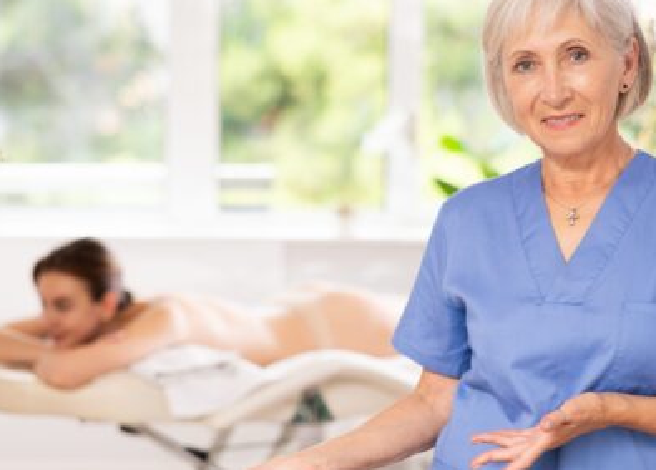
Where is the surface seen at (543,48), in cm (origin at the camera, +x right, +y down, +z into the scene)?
(21, -18, 150)

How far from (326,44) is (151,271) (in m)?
0.97

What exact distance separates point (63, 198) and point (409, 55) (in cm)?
124

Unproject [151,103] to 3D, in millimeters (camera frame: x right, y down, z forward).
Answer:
(-582, -434, 5083)

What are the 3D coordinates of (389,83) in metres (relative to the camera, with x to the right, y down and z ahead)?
(0.20, -0.49, 5.05)

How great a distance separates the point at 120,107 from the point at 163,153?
0.69 feet

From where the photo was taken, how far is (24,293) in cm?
473

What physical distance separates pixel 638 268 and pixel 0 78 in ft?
12.5

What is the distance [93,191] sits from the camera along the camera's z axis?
201 inches

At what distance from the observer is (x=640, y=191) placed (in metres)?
1.55

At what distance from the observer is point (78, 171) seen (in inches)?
201

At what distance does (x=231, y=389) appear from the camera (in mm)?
3406

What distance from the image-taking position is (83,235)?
4900 mm

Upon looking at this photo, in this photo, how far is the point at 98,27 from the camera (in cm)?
505

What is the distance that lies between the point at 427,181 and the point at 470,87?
35 cm

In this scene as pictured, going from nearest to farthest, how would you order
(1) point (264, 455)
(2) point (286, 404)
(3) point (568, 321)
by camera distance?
1. (3) point (568, 321)
2. (2) point (286, 404)
3. (1) point (264, 455)

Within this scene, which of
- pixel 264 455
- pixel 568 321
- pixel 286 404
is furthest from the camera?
pixel 264 455

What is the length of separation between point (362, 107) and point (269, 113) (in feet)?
1.01

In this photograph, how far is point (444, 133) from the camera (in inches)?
202

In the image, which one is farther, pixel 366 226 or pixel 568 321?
pixel 366 226

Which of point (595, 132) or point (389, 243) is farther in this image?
point (389, 243)

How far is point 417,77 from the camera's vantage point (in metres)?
5.06

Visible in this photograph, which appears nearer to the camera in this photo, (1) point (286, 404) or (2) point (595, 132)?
(2) point (595, 132)
